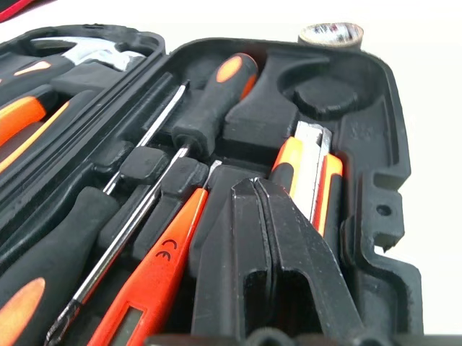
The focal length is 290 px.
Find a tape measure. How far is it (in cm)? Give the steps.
Pixel: (334, 35)
Edge pixels: (301, 32), (362, 36)
Size in pixels = √((362 - 301)² + (36 - 32)²) = 61 px
Actual size ≈ 4.7 cm
Depth = focal length × actual size / size in pixels = 290 × 4.7 / 61 = 22.3 cm
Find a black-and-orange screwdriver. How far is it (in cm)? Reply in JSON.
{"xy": [137, 313], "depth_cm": 8.9}
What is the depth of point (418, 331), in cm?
7.5
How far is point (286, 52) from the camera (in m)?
0.18
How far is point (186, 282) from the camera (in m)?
0.10
